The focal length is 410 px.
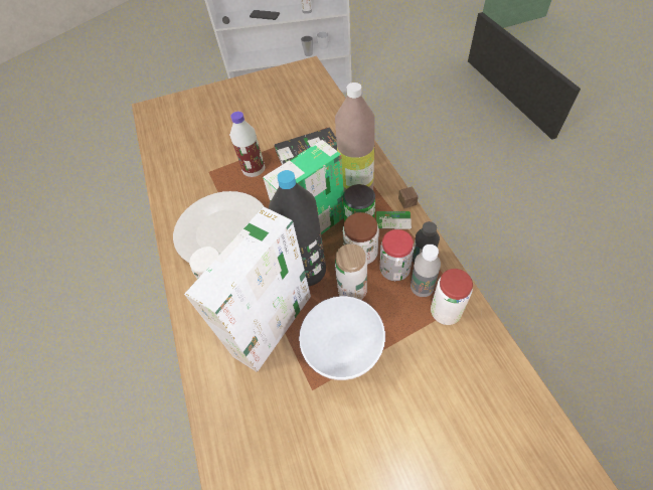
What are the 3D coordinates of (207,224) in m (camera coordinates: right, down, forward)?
(-0.293, -0.051, 1.044)

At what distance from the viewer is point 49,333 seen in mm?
1864

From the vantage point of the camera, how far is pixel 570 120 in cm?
236.4

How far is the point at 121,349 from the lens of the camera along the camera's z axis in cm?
179.5

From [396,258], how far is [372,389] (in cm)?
26.0

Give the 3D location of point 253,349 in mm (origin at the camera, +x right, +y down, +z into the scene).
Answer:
(-132, 190, 769)

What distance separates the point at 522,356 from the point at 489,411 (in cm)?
13.1

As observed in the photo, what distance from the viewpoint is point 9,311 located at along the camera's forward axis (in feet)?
6.37

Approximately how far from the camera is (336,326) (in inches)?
33.97

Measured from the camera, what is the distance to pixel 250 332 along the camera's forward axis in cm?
72.7

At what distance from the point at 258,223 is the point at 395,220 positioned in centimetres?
43.3

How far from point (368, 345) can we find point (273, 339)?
0.19 m

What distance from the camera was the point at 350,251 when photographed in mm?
800

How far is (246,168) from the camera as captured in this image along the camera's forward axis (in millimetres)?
1106

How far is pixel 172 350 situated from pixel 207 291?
4.239 feet

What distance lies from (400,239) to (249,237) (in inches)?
12.94

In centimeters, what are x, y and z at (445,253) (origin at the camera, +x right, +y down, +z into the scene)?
(27.9, 1.9, 94.8)

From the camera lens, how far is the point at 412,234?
3.226 ft
